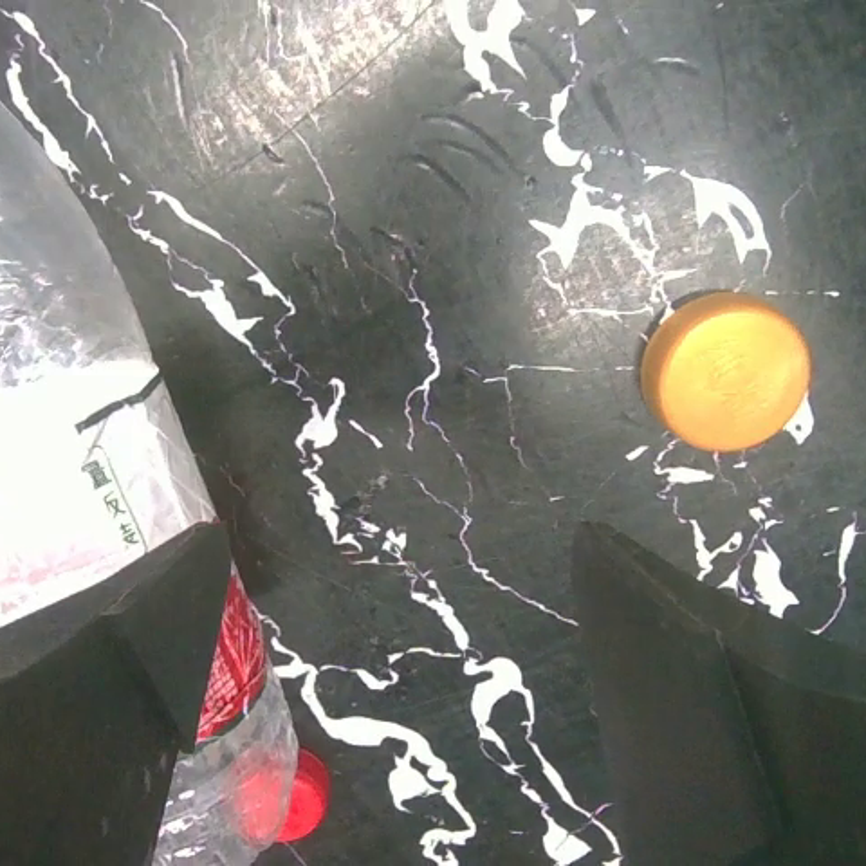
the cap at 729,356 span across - 4 cm
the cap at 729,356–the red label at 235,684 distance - 15 cm
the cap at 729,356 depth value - 19 cm
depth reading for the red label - 19 cm
